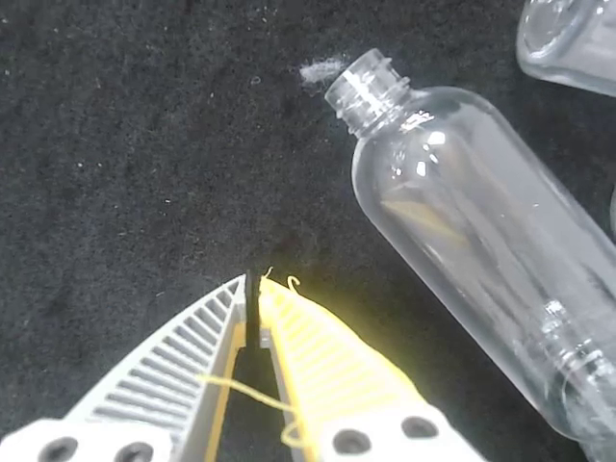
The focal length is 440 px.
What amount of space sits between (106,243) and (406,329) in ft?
0.354

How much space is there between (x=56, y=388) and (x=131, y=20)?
0.427 ft

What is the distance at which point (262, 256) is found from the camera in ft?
0.494

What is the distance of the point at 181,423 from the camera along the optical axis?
0.273 ft

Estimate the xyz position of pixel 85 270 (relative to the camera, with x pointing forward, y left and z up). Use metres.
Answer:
(0.153, 0.074, -0.016)

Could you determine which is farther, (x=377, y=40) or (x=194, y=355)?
(x=377, y=40)

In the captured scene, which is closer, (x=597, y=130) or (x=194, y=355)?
(x=194, y=355)

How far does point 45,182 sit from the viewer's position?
0.152 meters

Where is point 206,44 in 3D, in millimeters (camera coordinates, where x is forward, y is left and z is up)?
(151, 31, 62)

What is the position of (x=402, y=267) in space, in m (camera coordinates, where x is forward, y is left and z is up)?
(0.149, -0.036, -0.014)

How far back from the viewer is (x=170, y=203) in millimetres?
151

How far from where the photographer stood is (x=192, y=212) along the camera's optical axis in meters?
0.151

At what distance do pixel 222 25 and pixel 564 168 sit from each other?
0.413 feet

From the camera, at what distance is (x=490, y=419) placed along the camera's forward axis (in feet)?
0.488

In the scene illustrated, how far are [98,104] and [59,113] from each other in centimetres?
1.4

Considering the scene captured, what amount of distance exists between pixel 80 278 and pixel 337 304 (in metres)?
0.090

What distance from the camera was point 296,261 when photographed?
0.493 feet

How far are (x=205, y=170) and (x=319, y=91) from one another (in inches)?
1.87

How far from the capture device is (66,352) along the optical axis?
0.504 ft

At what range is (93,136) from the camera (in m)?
0.150

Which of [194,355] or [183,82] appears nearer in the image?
[194,355]
